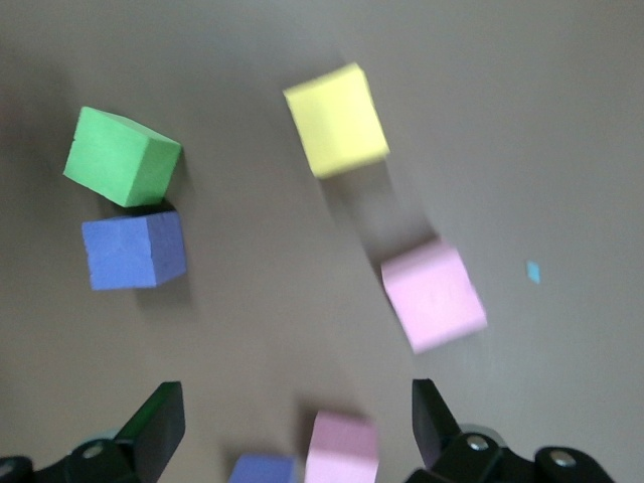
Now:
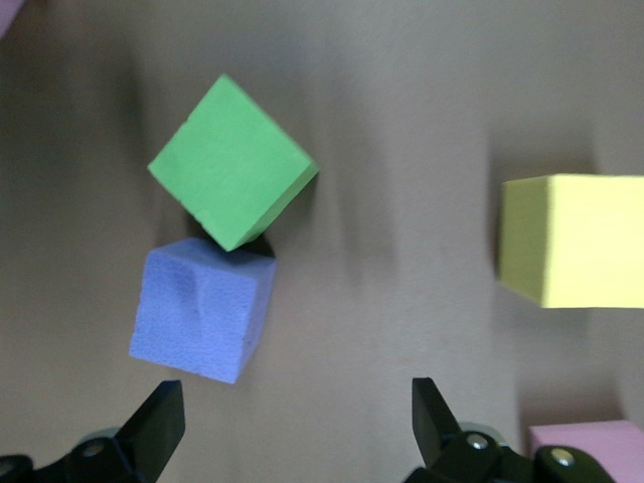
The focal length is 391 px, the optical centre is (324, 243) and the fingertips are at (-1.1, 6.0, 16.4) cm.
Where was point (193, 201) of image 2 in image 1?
[94, 184]
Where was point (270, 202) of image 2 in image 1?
[135, 169]
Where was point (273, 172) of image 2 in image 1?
[130, 151]
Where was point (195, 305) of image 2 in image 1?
[118, 245]
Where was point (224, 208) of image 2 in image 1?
[112, 182]
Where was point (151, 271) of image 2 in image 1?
[87, 234]
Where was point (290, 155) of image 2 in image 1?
[137, 138]
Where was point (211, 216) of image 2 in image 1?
[108, 190]
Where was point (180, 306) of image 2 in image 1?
[110, 249]
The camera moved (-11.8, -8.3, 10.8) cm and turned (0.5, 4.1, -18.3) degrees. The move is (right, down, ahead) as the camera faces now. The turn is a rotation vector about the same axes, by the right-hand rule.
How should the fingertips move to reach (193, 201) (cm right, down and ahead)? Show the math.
Same point in image 1: (94, 184)
Lens distortion: small
Without the rotation = (94, 184) rotated by (-0.5, -4.1, 18.3) degrees = (87, 108)
Parallax in x = 87 − 193 = -106 px
Pixels from centre = 87 − 324 = -237 px
Depth = (focal length × move right − pixels from centre × move ahead) / parallax = (391 × (-11.8) − (-237) × 10.8) / (-106) = (-4613.8 − (-2559.6)) / (-106) = -2054.2 / (-106) = 19.4 cm
Right of the camera = (x − centre x) × depth / focal length = (193 − 324) × 19.4 / 391 = -6.5 cm
Down from the camera = (y − centre y) × depth / focal length = (201 − 243) × 19.4 / 391 = -2.1 cm
Offset = (right, down, depth) − fingertips = (-6.5, -2.1, 19.4) − (-1.1, 6.0, 16.4) = (-5.4, -8.1, 3.0) cm
Between the fingers? no
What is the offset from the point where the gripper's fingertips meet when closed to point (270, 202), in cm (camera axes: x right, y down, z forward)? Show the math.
Same point in image 1: (135, 169)
Lens distortion: small
Without the rotation = (135, 169) rotated by (-0.5, -4.1, 18.3) degrees = (134, 108)
Parallax in x = 134 − 270 = -136 px
Pixels from centre = 134 − 324 = -190 px
Depth = (focal length × move right − pixels from centre × move ahead) / parallax = (391 × (-11.8) − (-190) × 10.8) / (-136) = (-4613.8 − (-2052)) / (-136) = -2561.8 / (-136) = 18.8 cm
Right of the camera = (x − centre x) × depth / focal length = (270 − 324) × 18.8 / 391 = -2.6 cm
Down from the camera = (y − centre y) × depth / focal length = (202 − 243) × 18.8 / 391 = -2.0 cm
Offset = (right, down, depth) − fingertips = (-2.6, -2.0, 18.8) − (-1.1, 6.0, 16.4) = (-1.5, -8.0, 2.4) cm
Between the fingers? no
